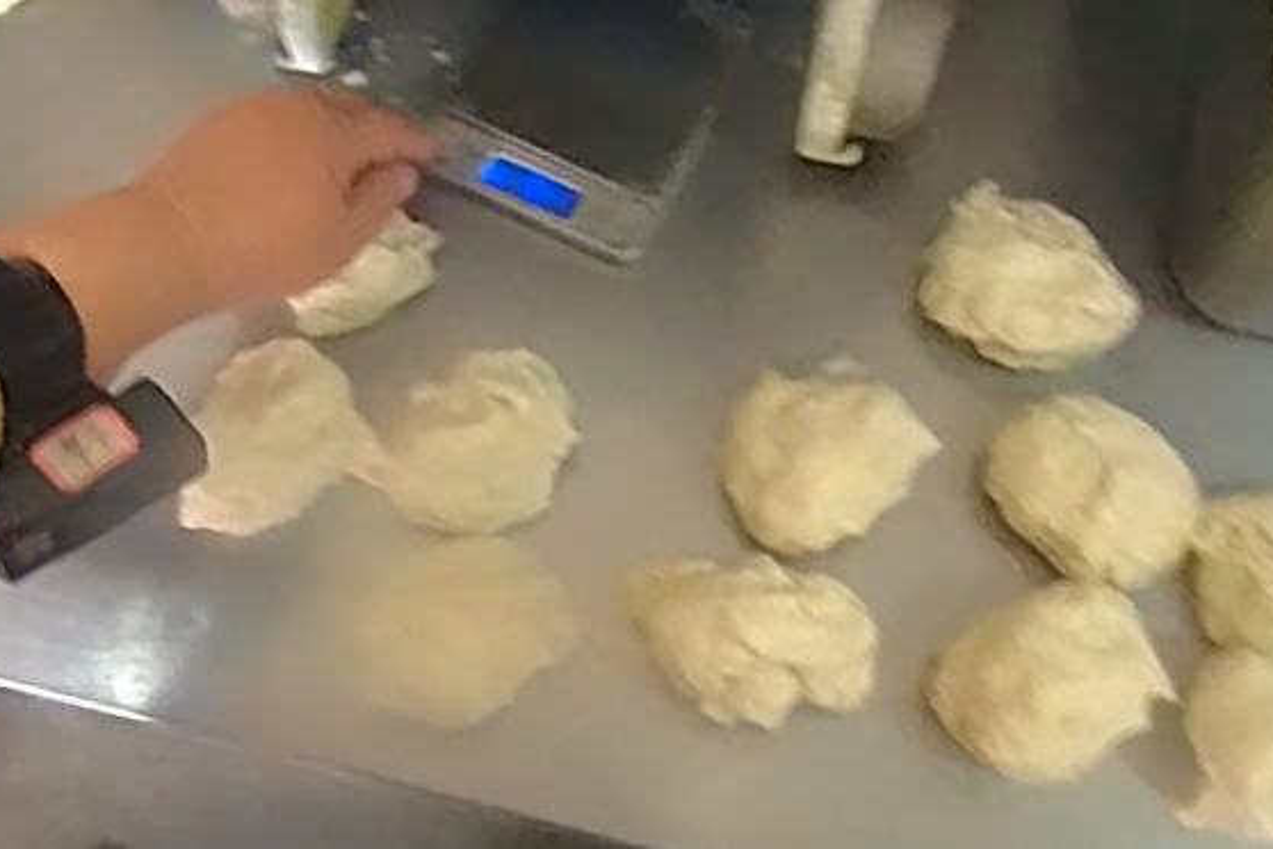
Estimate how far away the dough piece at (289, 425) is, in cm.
49.8
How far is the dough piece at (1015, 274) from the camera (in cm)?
50.6
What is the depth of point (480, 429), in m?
0.479
